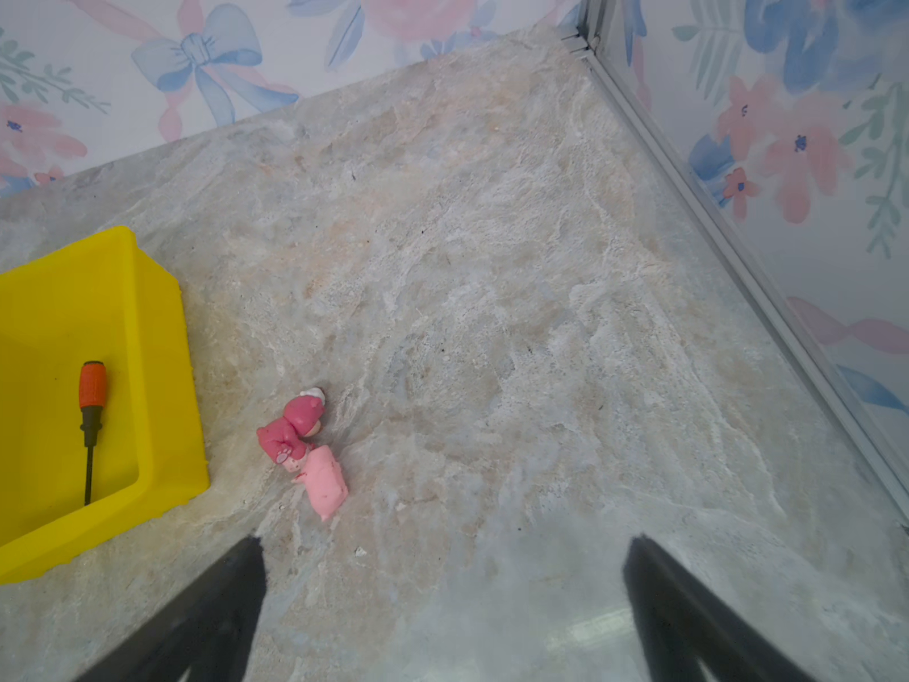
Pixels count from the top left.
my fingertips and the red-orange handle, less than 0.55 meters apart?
Yes.

